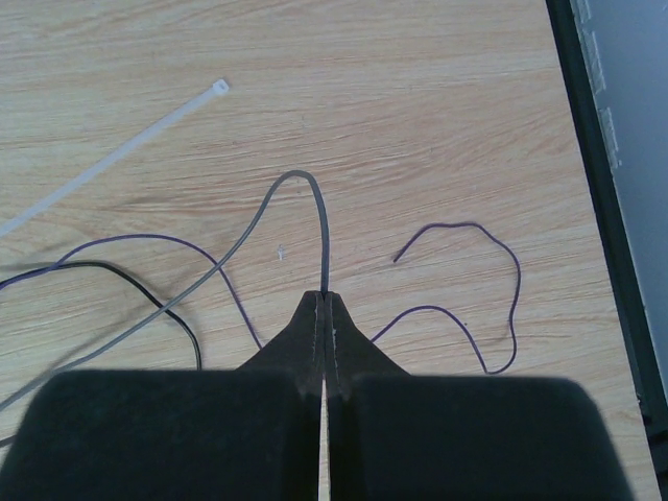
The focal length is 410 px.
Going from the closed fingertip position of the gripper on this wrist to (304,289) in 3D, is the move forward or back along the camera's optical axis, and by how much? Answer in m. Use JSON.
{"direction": "forward", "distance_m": 0.110}

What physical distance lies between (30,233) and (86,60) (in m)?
0.107

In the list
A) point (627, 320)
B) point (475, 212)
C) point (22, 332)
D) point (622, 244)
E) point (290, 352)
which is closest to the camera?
point (290, 352)

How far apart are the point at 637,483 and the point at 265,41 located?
1.334 ft

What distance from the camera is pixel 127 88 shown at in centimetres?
24.4

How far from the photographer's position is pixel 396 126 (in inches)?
10.81

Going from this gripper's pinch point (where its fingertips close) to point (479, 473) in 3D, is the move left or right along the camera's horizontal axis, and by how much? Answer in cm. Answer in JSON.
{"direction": "right", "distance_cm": 1.6}

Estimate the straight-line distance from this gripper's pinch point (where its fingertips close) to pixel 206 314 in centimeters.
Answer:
12.4

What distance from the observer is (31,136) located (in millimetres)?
233

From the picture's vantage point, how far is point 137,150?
0.799 feet

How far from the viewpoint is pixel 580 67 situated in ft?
1.176

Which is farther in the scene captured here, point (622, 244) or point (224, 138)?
point (622, 244)

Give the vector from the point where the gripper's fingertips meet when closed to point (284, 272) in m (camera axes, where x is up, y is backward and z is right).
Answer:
(0.005, -0.108, -0.027)

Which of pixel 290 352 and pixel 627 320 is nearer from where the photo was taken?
pixel 290 352

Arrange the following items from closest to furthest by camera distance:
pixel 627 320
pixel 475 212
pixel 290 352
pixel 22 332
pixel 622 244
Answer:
pixel 290 352 → pixel 22 332 → pixel 475 212 → pixel 627 320 → pixel 622 244

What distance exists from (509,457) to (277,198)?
9.39 inches

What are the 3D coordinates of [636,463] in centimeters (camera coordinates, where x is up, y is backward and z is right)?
(-15.5, -29.9, 22.1)

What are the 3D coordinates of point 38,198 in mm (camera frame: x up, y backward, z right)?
(31, -232, -171)

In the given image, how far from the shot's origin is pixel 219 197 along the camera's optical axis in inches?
9.90

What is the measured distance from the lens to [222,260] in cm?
24.9

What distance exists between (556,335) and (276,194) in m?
0.220

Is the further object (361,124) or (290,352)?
(361,124)

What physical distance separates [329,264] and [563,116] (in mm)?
206

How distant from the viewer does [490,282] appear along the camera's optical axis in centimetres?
28.3

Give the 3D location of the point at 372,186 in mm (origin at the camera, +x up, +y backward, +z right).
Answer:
(44, -270, 23)

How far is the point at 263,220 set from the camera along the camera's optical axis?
10.08 inches

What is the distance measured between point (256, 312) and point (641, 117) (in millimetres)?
340
